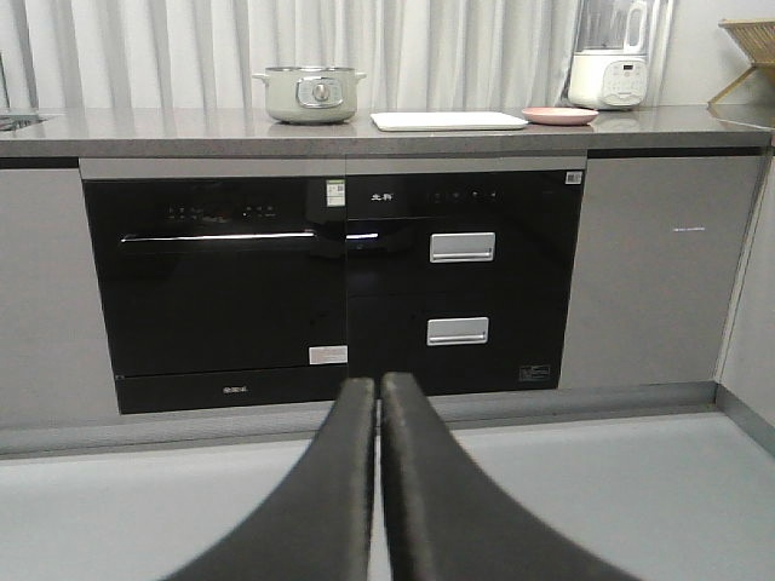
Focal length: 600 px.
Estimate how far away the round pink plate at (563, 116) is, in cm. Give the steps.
Physical size ~ 18.0 cm
Endpoints: (524, 116), (596, 116)
Apparent size = 596 - 524 = 72 px
Depth = focal length * physical size / apparent size = 600 * 18.0 / 72 = 150.0 cm
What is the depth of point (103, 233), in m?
1.364
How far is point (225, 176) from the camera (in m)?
1.363
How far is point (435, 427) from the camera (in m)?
0.093
